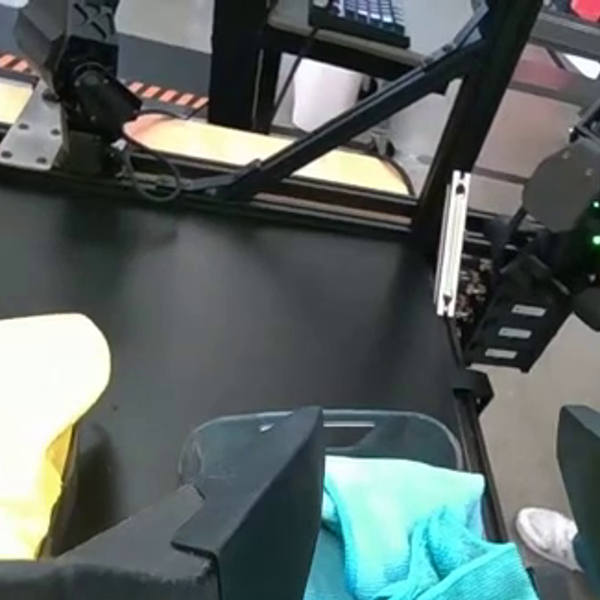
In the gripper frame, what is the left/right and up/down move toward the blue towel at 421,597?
right by 0.6 cm; down by 15.6 cm
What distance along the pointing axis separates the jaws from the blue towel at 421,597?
12.7 cm
